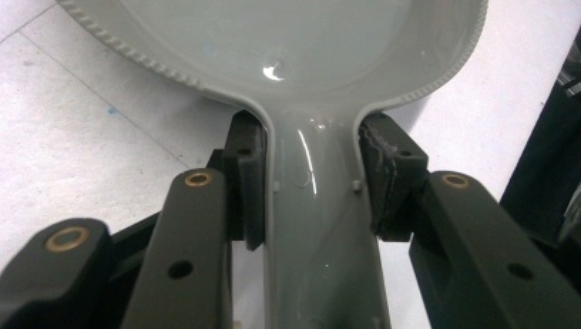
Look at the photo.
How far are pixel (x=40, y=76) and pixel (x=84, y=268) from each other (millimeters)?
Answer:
About 92mm
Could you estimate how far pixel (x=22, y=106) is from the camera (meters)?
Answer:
About 0.104m
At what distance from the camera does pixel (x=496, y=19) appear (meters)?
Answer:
About 0.175m
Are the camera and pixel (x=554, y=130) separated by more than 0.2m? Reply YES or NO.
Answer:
YES
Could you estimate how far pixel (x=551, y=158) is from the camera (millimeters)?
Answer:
About 270mm
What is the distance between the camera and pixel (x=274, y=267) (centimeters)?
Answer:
About 8.1cm
